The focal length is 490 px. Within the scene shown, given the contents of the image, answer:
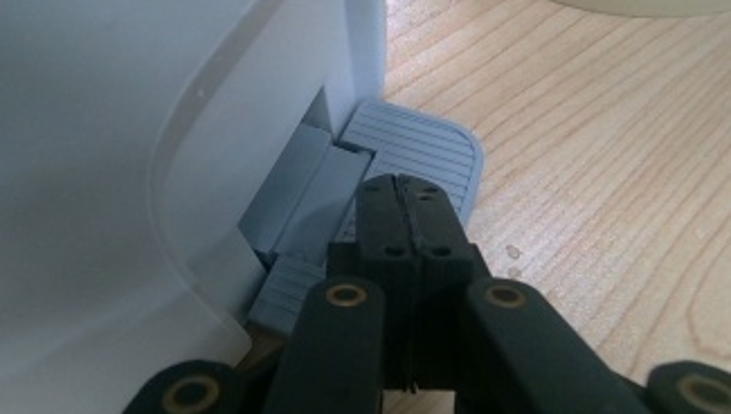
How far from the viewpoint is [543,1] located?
0.17 m

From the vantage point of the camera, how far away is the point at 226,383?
0.06m

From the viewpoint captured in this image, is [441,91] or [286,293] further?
[441,91]

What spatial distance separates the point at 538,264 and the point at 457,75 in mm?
67

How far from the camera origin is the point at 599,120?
0.14 meters

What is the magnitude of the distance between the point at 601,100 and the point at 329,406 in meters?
0.13

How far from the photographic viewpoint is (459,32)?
0.542 feet

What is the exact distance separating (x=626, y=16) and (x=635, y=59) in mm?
19

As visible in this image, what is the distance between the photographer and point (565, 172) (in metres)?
0.14

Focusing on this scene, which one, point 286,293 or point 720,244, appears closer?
point 286,293

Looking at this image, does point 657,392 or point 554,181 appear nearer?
point 657,392

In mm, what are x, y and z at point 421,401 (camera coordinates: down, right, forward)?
(42, 12, 106)

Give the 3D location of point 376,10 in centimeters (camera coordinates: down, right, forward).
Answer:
(-4.6, 0.3, 11.2)

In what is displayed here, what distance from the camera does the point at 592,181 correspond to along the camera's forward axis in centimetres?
13.3

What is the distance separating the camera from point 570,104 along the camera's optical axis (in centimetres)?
14.6

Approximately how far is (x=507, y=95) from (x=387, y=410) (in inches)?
3.82

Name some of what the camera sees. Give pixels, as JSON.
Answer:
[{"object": "bin wall", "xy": [93, 124]}, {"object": "grey pedal", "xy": [426, 140]}]

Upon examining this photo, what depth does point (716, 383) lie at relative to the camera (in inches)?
2.29
